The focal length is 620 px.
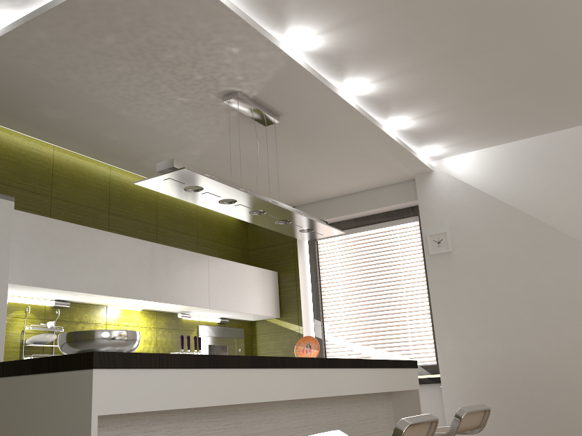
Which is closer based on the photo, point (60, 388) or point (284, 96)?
point (60, 388)

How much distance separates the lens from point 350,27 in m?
3.16

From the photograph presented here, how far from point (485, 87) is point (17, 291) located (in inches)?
124

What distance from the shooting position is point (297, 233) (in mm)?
4146

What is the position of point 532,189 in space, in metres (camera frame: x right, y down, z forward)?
(1.83, -0.22, 4.73)

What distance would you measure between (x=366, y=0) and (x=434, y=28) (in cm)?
48

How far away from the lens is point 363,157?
4.77 m

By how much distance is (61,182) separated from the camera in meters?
4.25

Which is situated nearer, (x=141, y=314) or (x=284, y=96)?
(x=284, y=96)

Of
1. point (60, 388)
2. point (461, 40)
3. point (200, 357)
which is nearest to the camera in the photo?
point (60, 388)

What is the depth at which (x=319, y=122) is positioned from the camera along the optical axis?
4076 millimetres

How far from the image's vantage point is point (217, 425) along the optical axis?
8.94 ft

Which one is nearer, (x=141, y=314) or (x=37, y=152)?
(x=37, y=152)

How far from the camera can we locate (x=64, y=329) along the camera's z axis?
13.3 ft

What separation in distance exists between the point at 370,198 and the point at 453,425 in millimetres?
2769

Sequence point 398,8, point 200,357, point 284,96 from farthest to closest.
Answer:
point 284,96, point 398,8, point 200,357

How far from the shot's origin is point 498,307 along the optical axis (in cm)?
469

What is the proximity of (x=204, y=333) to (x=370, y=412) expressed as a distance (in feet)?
5.76

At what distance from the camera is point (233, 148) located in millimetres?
4422

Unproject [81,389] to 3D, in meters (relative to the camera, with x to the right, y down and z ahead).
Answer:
(-0.67, 0.55, 1.95)

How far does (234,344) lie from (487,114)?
9.67ft

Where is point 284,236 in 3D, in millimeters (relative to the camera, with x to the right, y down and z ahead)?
(-68, 176, 5938)

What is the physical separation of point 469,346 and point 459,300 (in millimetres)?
351
